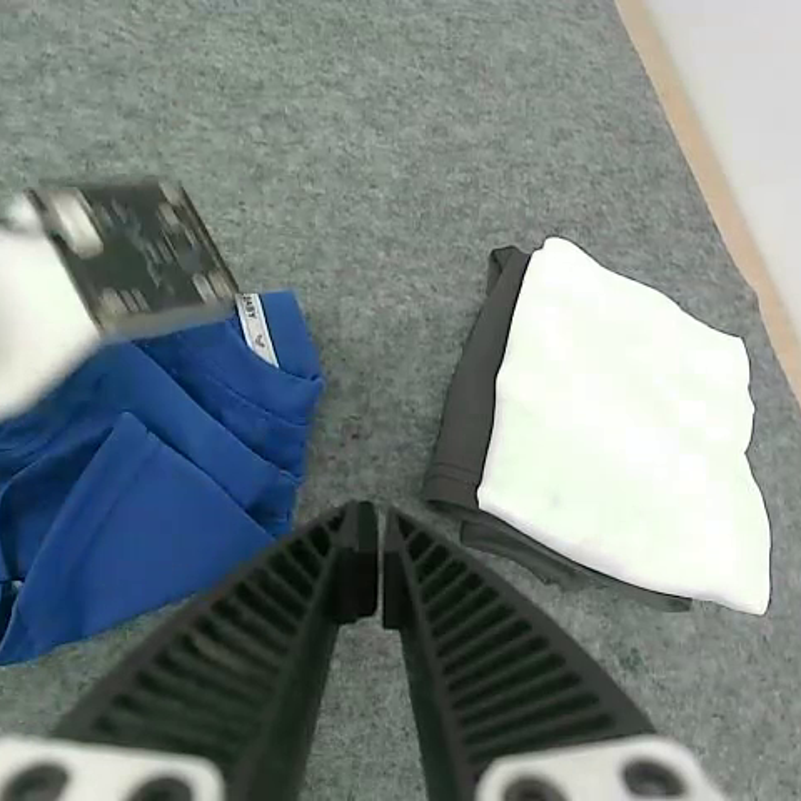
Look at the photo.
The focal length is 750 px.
To push the folded white shirt located at (621, 424) off the nearer of the photo's left and right edges, which side of it do I poke, left or right?
Answer:
left
If this photo were printed on thin paper and viewed from the front, which side would the folded white shirt located at (621, 424) be on, left or right?
Answer:
right
